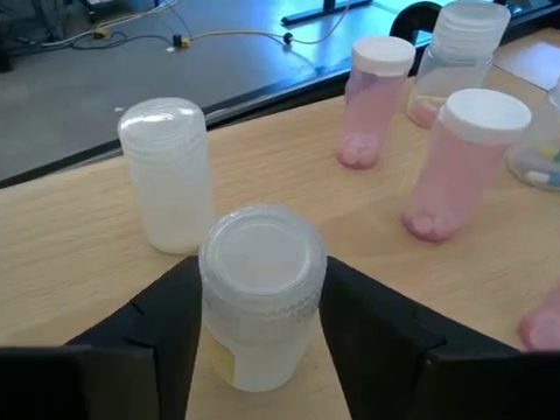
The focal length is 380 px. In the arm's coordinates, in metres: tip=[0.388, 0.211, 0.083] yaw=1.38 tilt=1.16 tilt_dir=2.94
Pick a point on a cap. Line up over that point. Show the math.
Cap: at (216, 286)
Where the gripper would land: (259, 279)
Gap right in the picture ≈ -0.013 m
Gap up in the picture ≈ -0.014 m
Picture right, in the arm's axes = (cos(yaw), sin(yaw)) = (cos(1.38), sin(1.38)) = (0.190, 0.982)
Picture up, in the arm's axes = (-sin(yaw), cos(yaw)) = (-0.982, 0.190)
Move = gap right × picture right + gap up × picture up = -0.013 × (0.190, 0.982) + (-0.014) × (-0.982, 0.190) = (0.011, -0.015) m
Target = tip + move = (0.388, 0.211) + (0.011, -0.015) = (0.399, 0.196) m
Length of the move = √(0.011² + (-0.015)²) = 0.019 m
Lined up already (within 0.02 m)? 0.019 < 0.02, so yes
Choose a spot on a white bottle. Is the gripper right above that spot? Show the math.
White bottle: at (163, 175)
Where the gripper would land: (259, 279)
Gap right in the picture ≈ -0.033 m
Gap up in the picture ≈ 0.043 m
Picture right, in the arm's axes = (cos(yaw), sin(yaw)) = (cos(1.38), sin(1.38)) = (0.190, 0.982)
Picture up, in the arm's axes = (-sin(yaw), cos(yaw)) = (-0.982, 0.190)
Move = gap right × picture right + gap up × picture up = -0.033 × (0.190, 0.982) + 0.043 × (-0.982, 0.190) = (-0.048, -0.024) m
Target = tip + move = (0.388, 0.211) + (-0.048, -0.024) = (0.340, 0.187) m
Length of the move = √((-0.048)² + (-0.024)²) = 0.054 m
Lined up (within 0.02 m)? 0.054 ≥ 0.02, so no
